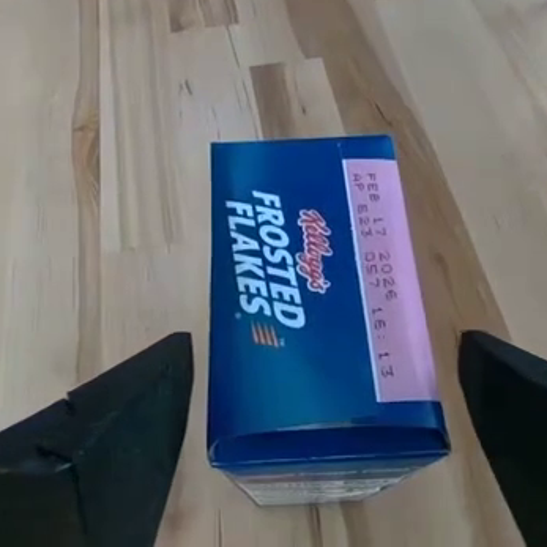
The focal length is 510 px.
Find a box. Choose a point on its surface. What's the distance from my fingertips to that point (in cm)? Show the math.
Where the fingertips would meet: pixel (333, 349), depth: about 10.9 cm
Box: pixel (325, 410), depth: about 8.7 cm
Forward = object depth - fingertip depth = 8.7 - 10.9 = -2.2 cm
Right of the fingertips: about -0.4 cm
Down from the fingertips: about 0.7 cm
Distance = sqrt(forward^2 + right^2 + down^2) = sqrt((-2.2)^2 + (-0.4)^2 + 0.7^2) = 2.3 cm
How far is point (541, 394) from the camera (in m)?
0.077
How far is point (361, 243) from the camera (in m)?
0.103
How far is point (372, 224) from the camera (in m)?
0.106
